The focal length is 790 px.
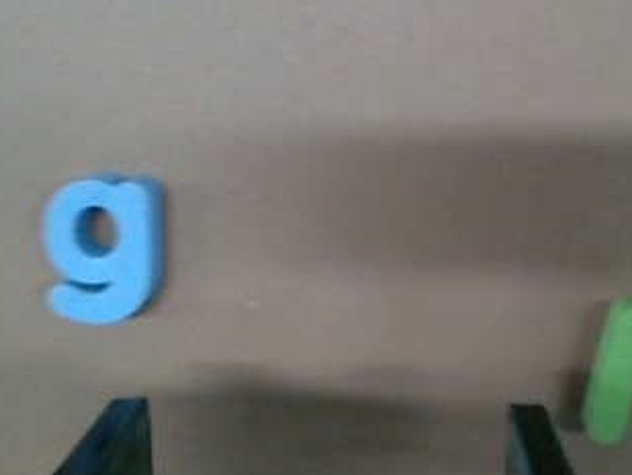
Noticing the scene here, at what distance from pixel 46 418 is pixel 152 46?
0.306ft

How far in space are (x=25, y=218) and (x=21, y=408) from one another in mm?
47

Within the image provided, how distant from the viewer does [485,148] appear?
0.563 feet

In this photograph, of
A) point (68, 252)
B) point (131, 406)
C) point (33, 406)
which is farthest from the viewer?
point (33, 406)

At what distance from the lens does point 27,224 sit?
190 mm

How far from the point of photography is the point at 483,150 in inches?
6.76

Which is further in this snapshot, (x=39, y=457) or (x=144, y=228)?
(x=39, y=457)

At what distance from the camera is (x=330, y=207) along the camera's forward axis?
0.179 metres

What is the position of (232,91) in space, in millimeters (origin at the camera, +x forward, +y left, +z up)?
(176, 18, 33)

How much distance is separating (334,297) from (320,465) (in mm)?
42

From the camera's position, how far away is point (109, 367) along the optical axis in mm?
196

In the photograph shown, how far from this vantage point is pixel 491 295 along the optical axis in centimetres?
18.0

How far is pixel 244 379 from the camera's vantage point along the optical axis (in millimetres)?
192

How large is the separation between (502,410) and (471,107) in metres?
0.071

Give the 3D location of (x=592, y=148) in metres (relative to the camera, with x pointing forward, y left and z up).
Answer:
(0.168, -0.061, 0.019)

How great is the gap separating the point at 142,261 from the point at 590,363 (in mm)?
103

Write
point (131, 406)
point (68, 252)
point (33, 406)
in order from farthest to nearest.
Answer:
point (33, 406) > point (68, 252) > point (131, 406)

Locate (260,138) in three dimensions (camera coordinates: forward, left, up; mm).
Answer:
(178, 12, 22)

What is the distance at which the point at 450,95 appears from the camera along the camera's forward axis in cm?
17.0

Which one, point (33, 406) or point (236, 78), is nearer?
point (236, 78)

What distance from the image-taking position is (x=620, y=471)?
186 mm

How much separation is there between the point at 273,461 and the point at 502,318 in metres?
0.065

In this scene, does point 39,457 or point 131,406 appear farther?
point 39,457
